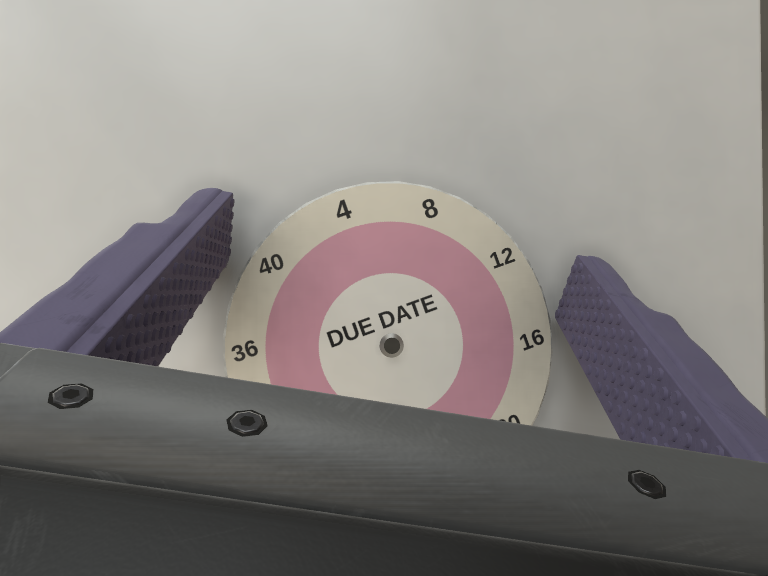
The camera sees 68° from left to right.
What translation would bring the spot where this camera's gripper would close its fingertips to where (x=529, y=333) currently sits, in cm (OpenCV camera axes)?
(4.3, 2.5, 0.5)

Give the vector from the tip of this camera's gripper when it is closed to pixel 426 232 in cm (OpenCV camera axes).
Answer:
(0.8, -0.9, 0.3)

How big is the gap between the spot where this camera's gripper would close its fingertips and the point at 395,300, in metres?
0.014

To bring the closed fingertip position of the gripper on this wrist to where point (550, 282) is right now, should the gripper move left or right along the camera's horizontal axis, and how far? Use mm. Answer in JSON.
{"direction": "right", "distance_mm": 52}

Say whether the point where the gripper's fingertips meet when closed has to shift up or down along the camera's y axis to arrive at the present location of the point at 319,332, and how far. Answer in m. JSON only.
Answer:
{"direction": "down", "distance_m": 0.025}

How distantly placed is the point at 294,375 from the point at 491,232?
0.265 feet

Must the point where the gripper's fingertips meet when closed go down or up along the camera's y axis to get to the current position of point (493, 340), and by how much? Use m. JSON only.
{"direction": "down", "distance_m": 0.028}

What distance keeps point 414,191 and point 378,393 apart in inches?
2.68

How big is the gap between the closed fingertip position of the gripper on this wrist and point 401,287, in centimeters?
1.0

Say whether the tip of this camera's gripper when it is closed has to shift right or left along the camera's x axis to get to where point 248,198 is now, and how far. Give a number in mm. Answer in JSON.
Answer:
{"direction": "left", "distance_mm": 51}

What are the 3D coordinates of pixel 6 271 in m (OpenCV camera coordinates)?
(-0.121, -0.005, 0.182)

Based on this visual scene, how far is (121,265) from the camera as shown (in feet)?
0.390

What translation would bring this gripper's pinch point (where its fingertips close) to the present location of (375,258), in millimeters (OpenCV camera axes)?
(-9, 0, 2)

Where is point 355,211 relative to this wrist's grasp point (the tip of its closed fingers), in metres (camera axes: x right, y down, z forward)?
(-0.015, -0.015, 0.002)

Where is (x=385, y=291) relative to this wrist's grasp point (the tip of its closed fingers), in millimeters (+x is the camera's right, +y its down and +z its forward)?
(-5, 11, 2)

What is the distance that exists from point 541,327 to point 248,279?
9.9 cm

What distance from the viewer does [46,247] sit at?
0.599 feet

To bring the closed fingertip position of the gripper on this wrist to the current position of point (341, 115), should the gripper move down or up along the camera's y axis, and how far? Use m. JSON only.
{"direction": "up", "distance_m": 0.048}

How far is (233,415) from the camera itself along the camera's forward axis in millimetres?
69

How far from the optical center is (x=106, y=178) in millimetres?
185
